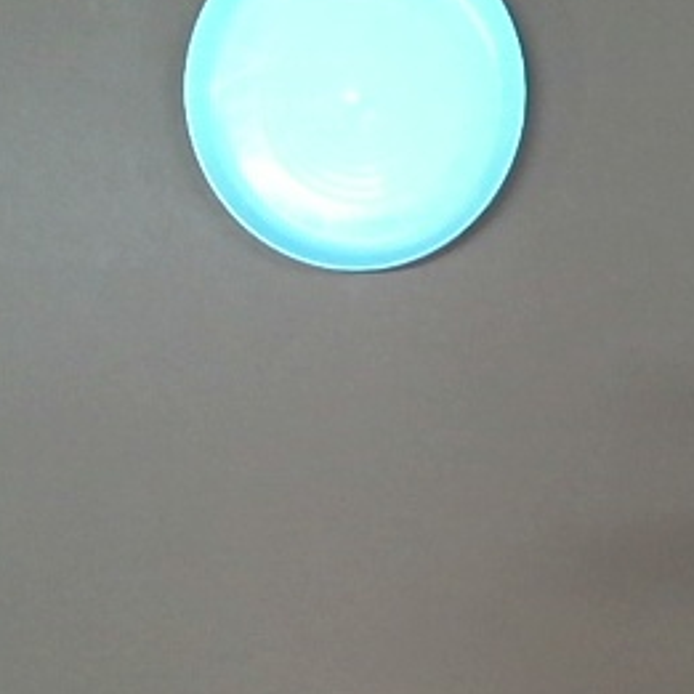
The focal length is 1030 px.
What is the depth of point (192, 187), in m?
0.583
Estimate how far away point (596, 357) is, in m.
0.593
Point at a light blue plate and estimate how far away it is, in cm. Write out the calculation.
Pixel: (357, 59)
Opposite edges: (184, 91), (525, 91)
Span in the image = 525 - 184 = 341 px
Actual span ~ 18.4 cm
Depth = focal length * actual span / span in the image = 1030 * 18.4 / 341 = 55.6 cm
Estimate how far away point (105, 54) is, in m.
0.570
